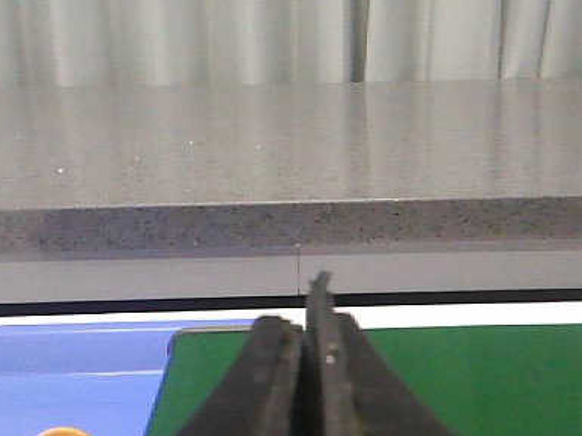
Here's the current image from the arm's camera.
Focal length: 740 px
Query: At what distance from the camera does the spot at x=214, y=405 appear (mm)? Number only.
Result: 86
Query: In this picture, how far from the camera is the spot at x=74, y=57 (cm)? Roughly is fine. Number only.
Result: 116
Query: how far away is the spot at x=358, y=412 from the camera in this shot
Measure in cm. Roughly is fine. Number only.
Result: 8
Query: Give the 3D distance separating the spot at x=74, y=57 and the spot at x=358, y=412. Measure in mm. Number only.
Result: 1166
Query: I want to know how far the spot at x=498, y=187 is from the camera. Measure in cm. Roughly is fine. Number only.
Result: 61
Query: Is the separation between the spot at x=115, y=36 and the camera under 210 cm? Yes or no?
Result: yes
